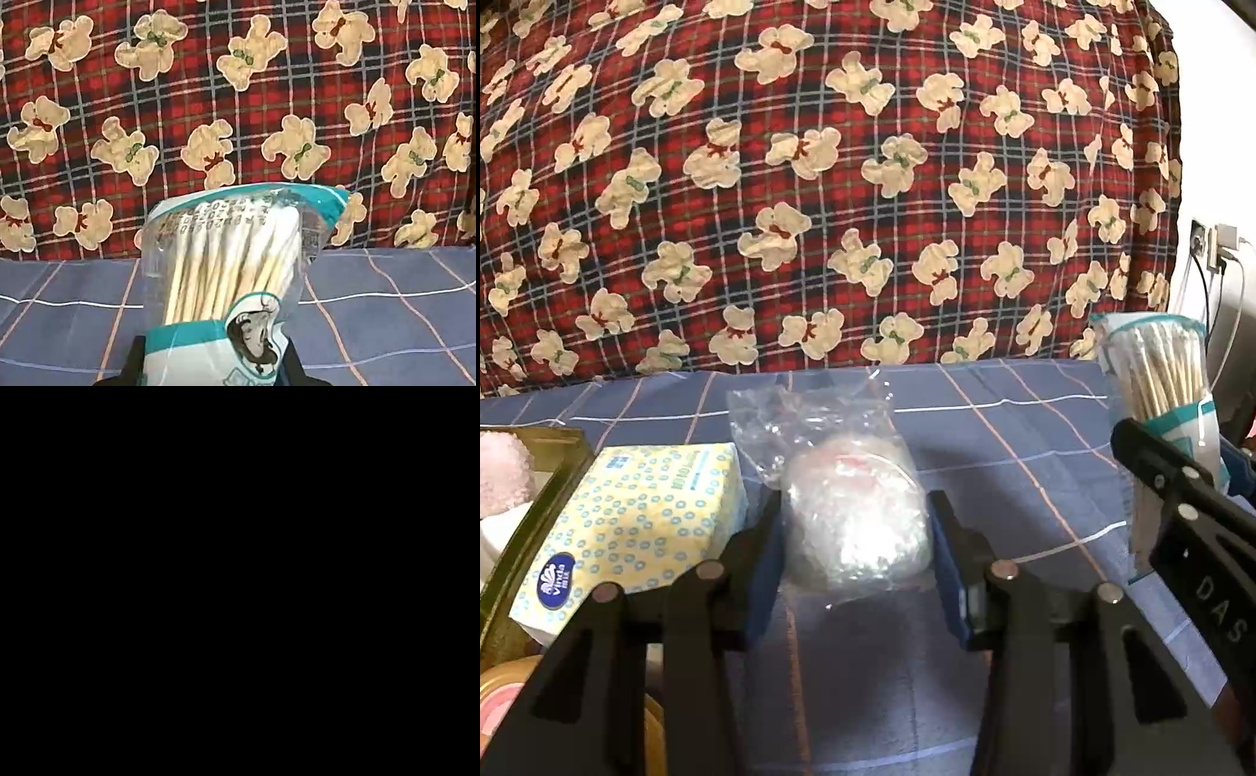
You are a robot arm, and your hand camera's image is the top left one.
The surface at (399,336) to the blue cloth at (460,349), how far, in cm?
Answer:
Roughly 5.6 cm in a straight line.
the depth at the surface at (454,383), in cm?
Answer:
I'd estimate 22.5 cm.
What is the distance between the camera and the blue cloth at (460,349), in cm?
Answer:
The camera is 26.3 cm from the blue cloth at (460,349).
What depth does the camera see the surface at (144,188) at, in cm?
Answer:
42.4 cm.
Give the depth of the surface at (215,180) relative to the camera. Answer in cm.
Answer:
About 43.2 cm.
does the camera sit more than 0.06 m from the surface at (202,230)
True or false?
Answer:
True.
